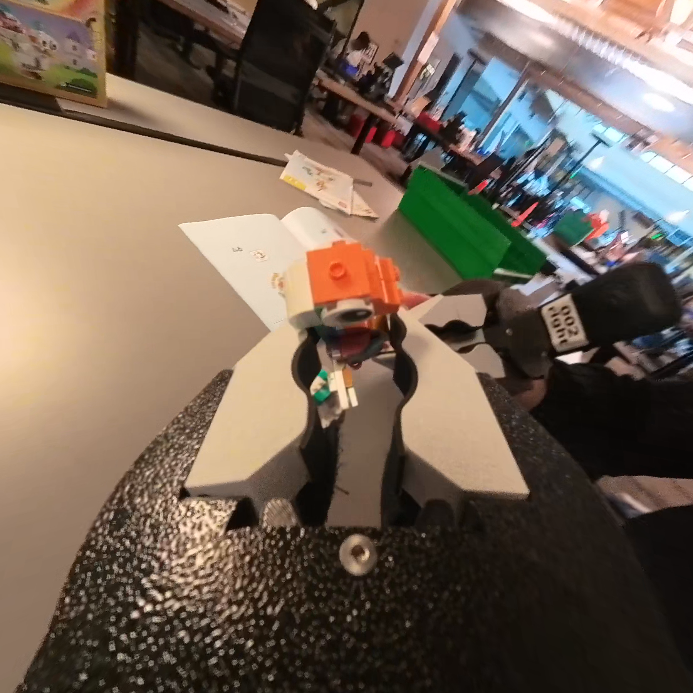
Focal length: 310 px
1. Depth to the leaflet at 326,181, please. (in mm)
Looks like 576 mm.
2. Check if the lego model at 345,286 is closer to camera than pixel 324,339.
Yes
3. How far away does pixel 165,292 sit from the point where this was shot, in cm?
Somewhere near 24 cm.
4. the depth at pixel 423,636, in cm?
Pixel 423,636 sits about 4 cm away.
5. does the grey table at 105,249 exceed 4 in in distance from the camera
Yes
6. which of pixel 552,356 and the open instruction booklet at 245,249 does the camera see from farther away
Probably the open instruction booklet at 245,249.
